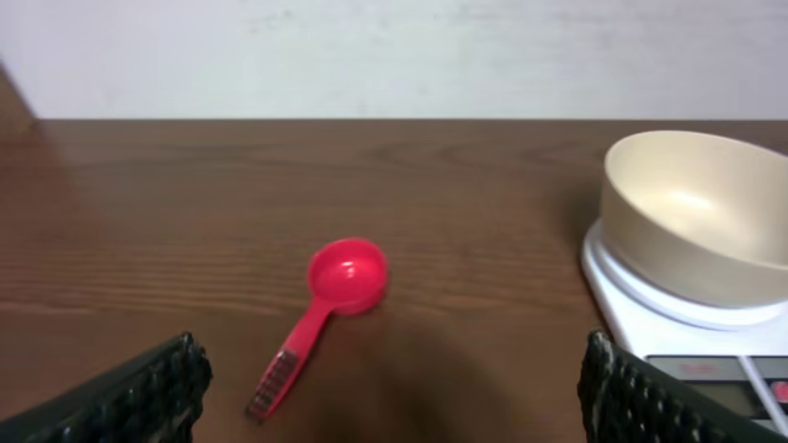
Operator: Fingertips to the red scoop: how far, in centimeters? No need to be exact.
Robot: 26
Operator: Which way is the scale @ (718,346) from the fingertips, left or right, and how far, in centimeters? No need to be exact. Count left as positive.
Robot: -23
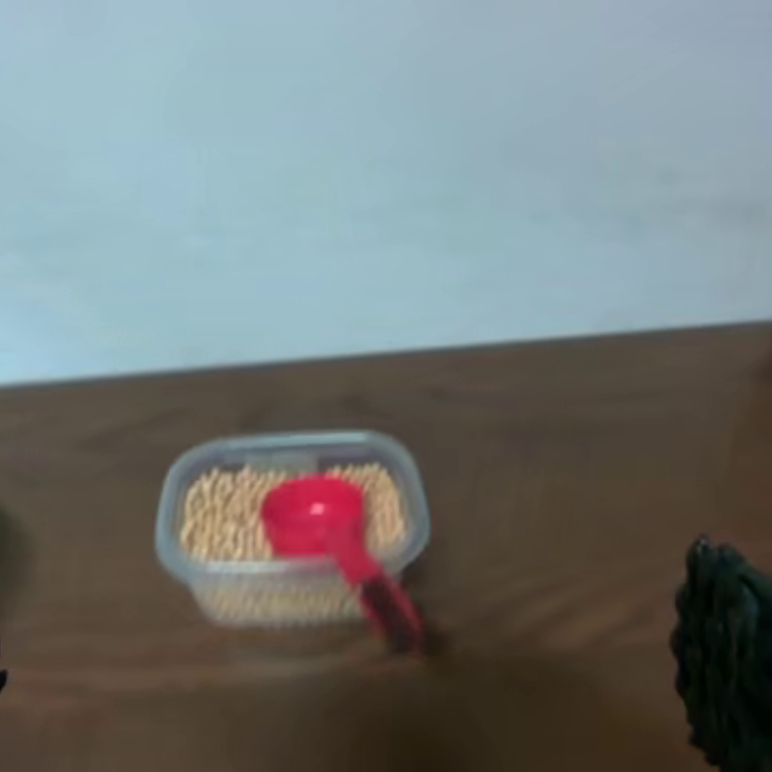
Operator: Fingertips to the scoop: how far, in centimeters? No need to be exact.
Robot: 34
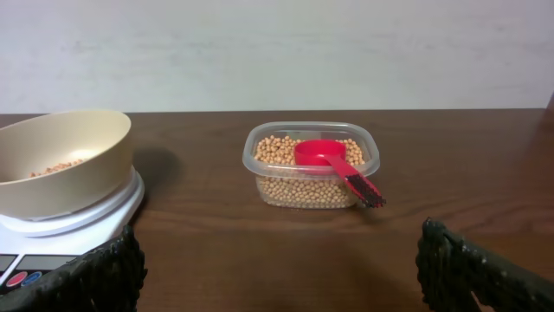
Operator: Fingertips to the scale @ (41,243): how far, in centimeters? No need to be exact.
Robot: 31
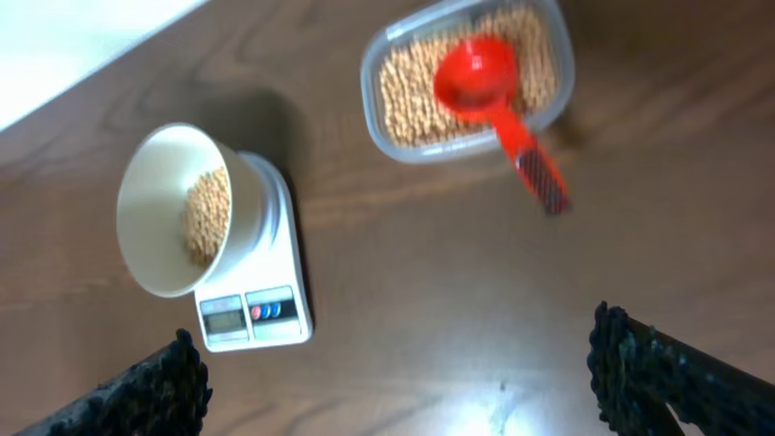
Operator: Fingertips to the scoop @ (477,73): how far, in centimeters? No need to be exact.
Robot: 27
